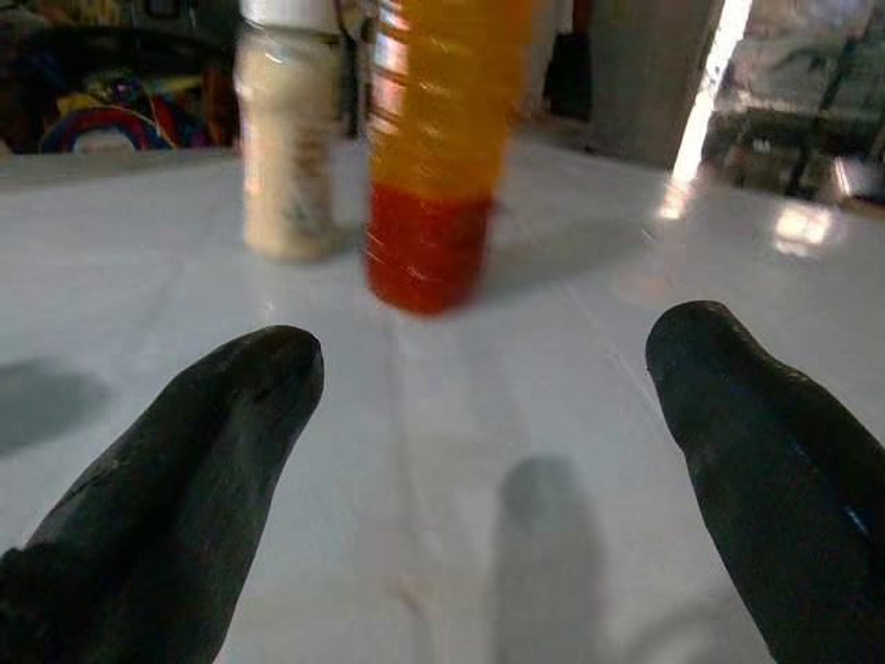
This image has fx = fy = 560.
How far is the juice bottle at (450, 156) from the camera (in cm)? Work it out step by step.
Real size ≈ 5.6 cm
Opposite edges: (371, 152), (502, 159)
Apparent size = √((502 - 371)² + (159 - 152)²) = 131 px
Depth = focal length × real size / apparent size = 560 × 5.6 / 131 = 23.9 cm
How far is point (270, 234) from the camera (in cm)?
29.2
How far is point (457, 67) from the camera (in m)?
0.209
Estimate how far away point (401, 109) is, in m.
0.221
